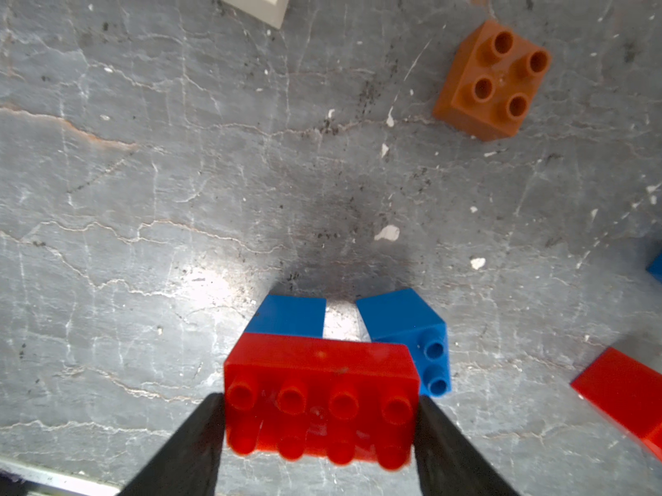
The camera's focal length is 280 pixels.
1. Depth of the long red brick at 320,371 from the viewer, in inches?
Approximately 3.3 inches.
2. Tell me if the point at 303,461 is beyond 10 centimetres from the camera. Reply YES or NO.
YES.
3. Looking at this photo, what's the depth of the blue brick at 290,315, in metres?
Approximately 0.126 metres.
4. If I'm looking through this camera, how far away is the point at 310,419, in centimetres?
Approximately 8.5 centimetres.
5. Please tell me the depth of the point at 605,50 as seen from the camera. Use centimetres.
Approximately 13.5 centimetres.
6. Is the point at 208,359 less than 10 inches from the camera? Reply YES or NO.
YES.
